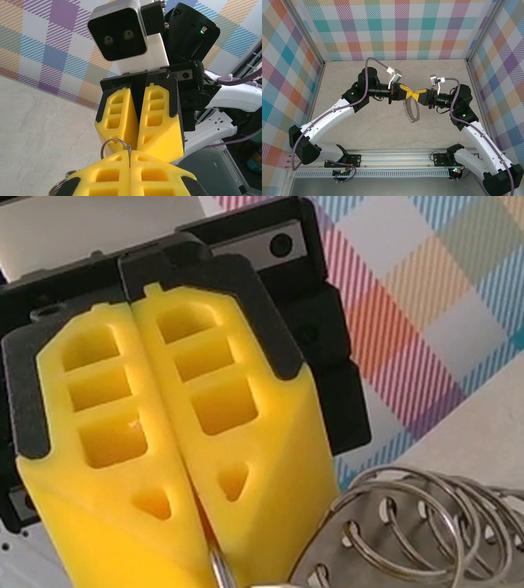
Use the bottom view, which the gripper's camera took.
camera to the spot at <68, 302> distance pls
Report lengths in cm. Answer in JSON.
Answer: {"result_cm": 14.5}
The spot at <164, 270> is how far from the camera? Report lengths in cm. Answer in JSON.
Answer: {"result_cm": 13.6}
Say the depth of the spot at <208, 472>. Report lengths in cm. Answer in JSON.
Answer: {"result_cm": 9.8}
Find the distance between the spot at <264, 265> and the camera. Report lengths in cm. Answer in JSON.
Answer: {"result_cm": 16.4}
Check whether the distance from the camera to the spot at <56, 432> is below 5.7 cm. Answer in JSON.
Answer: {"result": false}
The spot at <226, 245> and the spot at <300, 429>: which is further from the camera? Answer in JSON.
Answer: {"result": "spot at <226, 245>"}
